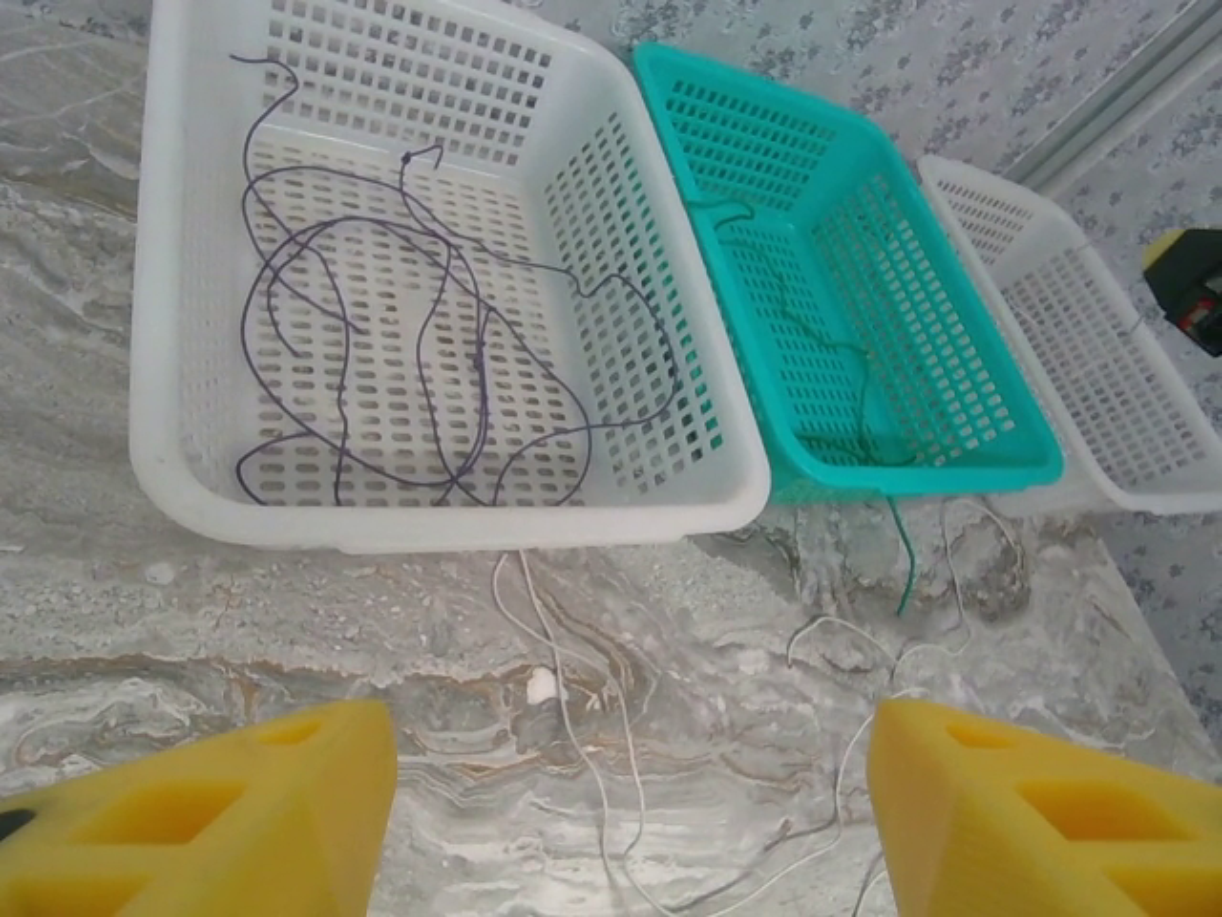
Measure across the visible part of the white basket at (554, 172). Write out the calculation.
Physical span ~ 26.6 cm
Edges: (136, 276), (705, 276)
Span in pixels = 705 - 136 = 569 px
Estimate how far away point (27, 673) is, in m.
0.278
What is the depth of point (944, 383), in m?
0.568
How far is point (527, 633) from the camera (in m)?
0.380
